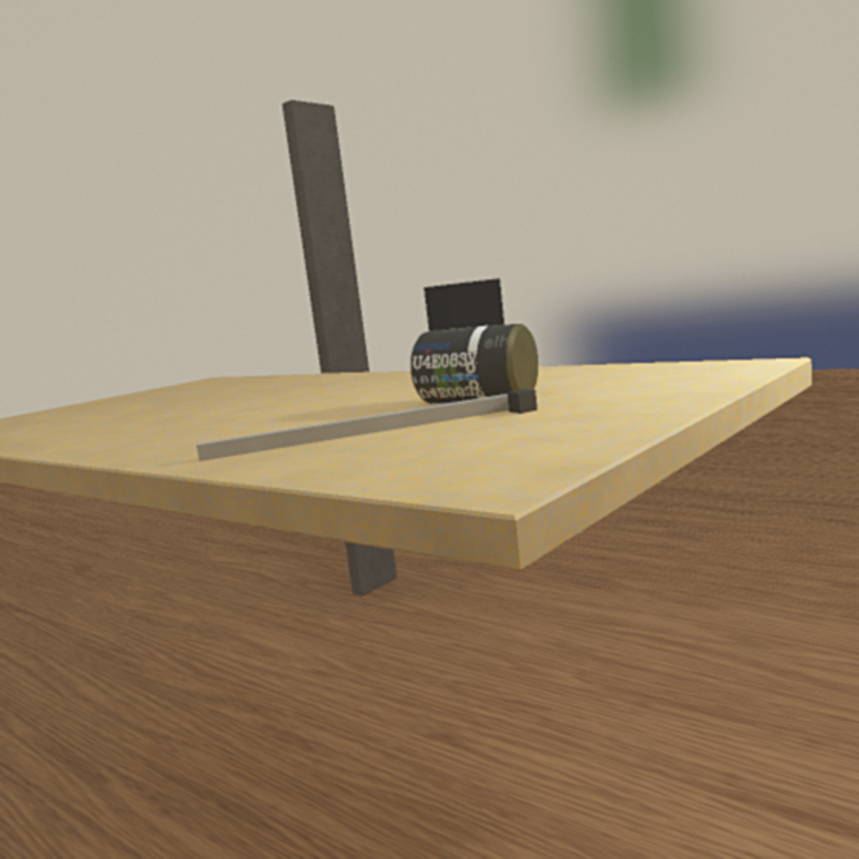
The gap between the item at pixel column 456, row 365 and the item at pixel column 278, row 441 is 0.5 inches.
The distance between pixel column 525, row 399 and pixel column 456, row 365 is 3.6 inches.
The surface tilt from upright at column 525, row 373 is 0°.
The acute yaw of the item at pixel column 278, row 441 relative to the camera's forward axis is 76°.
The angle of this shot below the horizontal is 10°.
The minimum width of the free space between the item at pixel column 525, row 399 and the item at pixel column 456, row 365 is 1.0 inches.
